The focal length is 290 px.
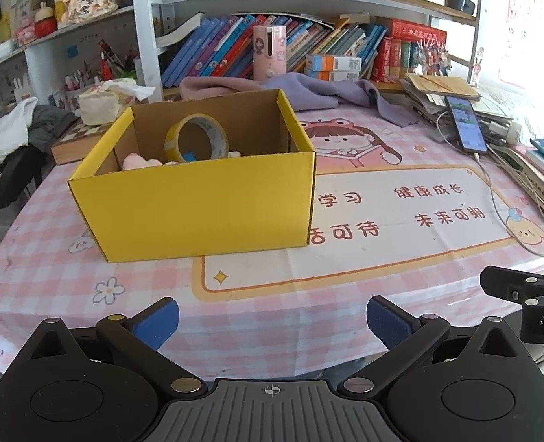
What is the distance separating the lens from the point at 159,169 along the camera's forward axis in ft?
0.788

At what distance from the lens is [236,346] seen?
29.2 centimetres

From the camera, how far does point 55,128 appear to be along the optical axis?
23.37 inches

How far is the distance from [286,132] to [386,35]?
0.668 m

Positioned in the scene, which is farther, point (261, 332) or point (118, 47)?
point (118, 47)

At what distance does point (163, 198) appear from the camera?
26.0cm

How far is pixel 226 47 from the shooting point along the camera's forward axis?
0.683m

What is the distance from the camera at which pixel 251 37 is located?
67.9cm

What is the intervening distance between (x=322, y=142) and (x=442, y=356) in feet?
1.620

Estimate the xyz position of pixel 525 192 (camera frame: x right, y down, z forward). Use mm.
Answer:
(506, -61, 423)

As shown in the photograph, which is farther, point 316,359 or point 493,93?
point 493,93

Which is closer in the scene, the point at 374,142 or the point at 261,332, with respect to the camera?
the point at 261,332

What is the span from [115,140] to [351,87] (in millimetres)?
574

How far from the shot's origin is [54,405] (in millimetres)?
41

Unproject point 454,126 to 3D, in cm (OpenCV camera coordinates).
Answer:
(40.0, -20.9, 53.1)

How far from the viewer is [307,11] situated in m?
0.761

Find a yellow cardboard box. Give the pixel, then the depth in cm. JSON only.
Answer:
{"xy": [202, 208], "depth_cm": 27.5}

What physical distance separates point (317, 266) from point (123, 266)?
220 millimetres
